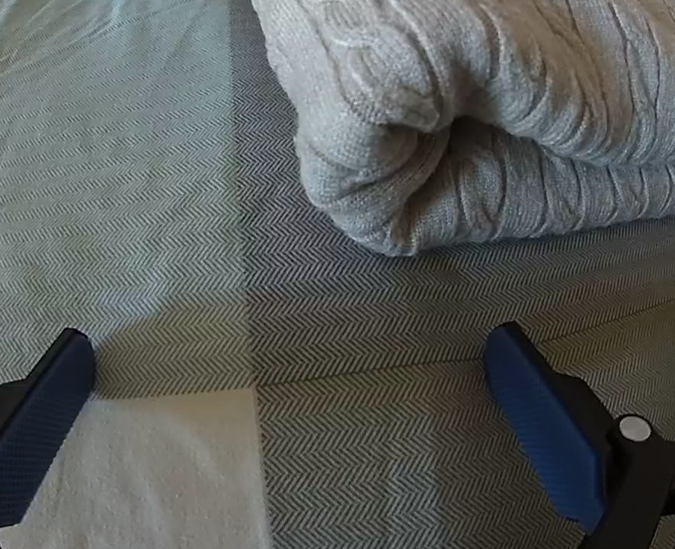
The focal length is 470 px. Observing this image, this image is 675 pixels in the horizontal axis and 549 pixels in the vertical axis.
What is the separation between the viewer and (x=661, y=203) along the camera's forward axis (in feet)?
0.41

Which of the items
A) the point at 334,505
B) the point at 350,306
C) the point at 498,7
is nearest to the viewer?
the point at 498,7

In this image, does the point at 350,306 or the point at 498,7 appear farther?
the point at 350,306

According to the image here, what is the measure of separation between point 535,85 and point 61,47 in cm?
19.2

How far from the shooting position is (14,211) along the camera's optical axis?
0.406 ft

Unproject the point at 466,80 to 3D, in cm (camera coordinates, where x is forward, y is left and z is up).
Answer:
(7.6, -2.4, 3.4)

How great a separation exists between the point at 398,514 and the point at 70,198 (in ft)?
0.42

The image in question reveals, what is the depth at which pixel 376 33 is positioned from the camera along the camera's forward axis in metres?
0.07

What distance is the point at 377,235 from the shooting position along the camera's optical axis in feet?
0.35

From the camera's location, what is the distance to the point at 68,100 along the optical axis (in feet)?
0.48

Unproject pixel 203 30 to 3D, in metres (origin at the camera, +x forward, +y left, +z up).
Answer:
(0.169, 0.055, 0.100)

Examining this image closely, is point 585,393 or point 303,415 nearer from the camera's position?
point 585,393

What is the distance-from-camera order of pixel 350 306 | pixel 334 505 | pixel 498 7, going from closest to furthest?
pixel 498 7 → pixel 334 505 → pixel 350 306

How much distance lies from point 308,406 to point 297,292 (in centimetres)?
2.9

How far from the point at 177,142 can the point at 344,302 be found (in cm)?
7.5

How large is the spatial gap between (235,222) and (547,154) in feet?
0.28

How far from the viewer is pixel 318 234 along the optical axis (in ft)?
0.42

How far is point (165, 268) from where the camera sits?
120 mm

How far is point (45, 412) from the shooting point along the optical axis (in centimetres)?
8.0

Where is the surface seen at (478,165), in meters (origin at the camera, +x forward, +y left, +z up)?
(0.106, -0.034, 0.025)

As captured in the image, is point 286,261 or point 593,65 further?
point 286,261

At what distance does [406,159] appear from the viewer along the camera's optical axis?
0.09 m

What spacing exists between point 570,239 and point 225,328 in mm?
104
